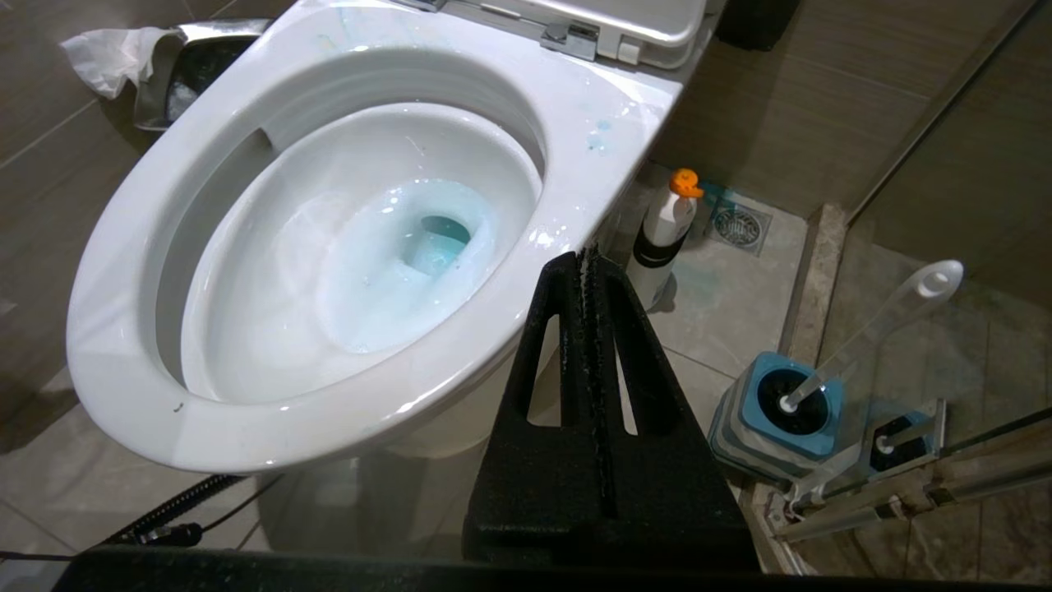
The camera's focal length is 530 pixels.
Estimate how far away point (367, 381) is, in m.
0.344
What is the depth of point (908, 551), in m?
0.635
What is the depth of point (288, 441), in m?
0.318
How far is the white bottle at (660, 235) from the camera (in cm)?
68.0
